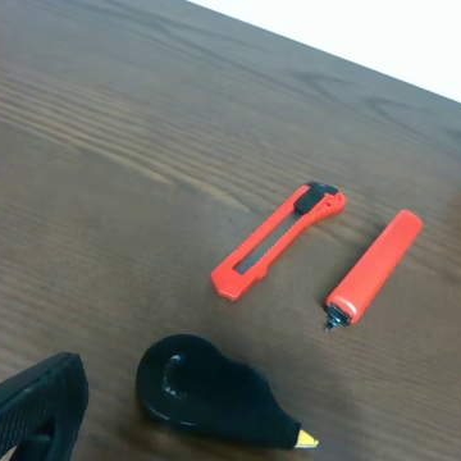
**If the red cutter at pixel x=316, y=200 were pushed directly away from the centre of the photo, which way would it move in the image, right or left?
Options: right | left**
right

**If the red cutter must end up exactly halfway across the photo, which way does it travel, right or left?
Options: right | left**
left

